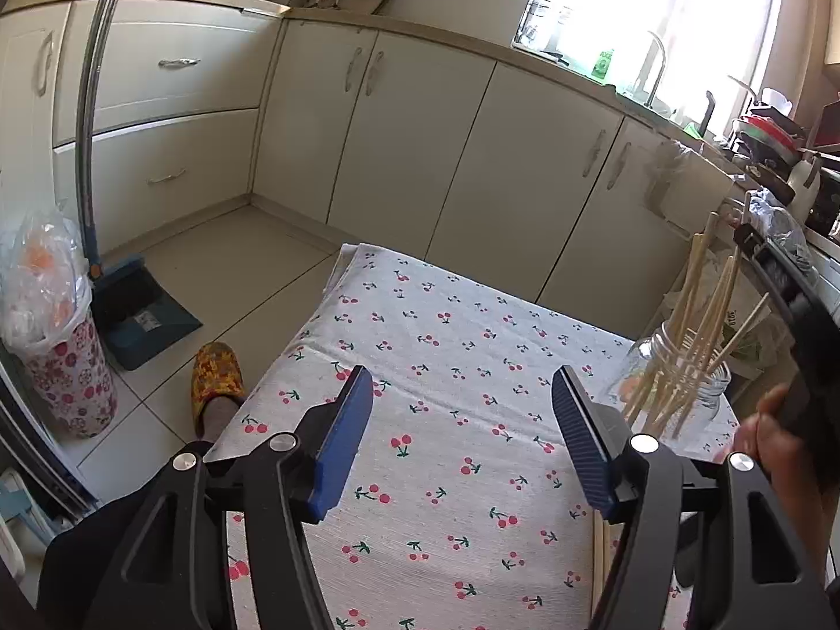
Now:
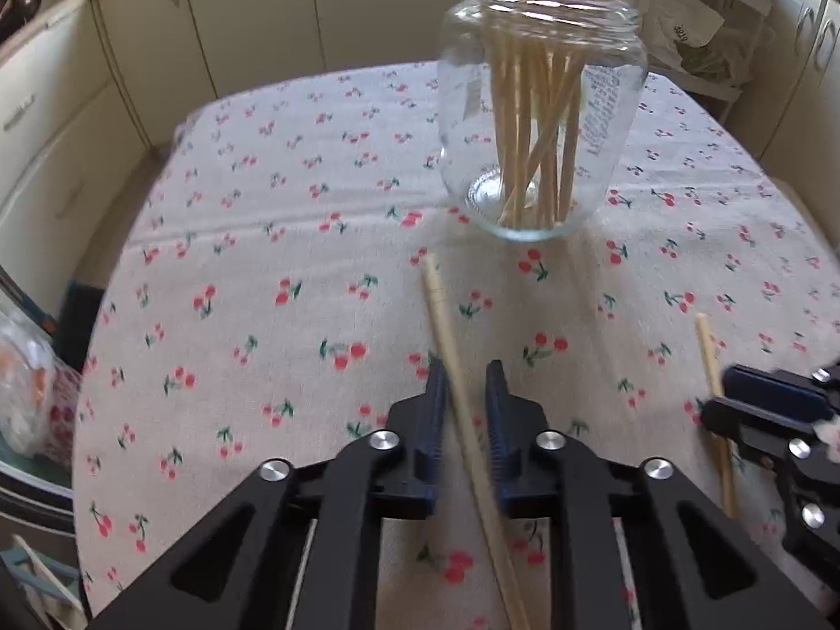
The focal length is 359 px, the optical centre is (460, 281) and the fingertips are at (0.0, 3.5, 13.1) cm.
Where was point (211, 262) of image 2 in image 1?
[407, 416]
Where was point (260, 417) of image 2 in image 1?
[445, 541]
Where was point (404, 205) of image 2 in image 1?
[544, 437]
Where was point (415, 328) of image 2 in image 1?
[545, 516]
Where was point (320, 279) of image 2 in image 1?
[493, 467]
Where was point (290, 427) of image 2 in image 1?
[466, 553]
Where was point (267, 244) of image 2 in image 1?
[454, 425]
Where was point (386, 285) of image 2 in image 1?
[532, 486]
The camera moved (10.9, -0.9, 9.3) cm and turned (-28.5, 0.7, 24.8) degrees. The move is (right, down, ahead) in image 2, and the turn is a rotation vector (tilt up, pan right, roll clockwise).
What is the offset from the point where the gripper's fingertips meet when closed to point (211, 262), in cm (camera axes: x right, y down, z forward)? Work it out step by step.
Same point in image 1: (407, 416)
Lens distortion: too large to triangulate
Estimated depth ≈ 15.5 cm
Right of the camera ≈ -13.1 cm
Down from the camera ≈ -1.0 cm
Offset = (right, down, depth) − fingertips = (-13.1, -1.0, 15.5) − (0.0, 3.5, 13.1) = (-13.1, -4.5, 2.4) cm
If I closed now, would that point be between the fingertips? no
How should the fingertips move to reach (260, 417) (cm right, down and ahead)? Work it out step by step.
Same point in image 1: (445, 541)
Lens distortion: too large to triangulate
Estimated depth ≈ 11.6 cm
Right of the camera ≈ -7.8 cm
Down from the camera ≈ 5.3 cm
Offset = (right, down, depth) − fingertips = (-7.8, 5.3, 11.6) − (0.0, 3.5, 13.1) = (-7.8, 1.8, -1.5) cm
If I closed now, would that point be between the fingertips? no
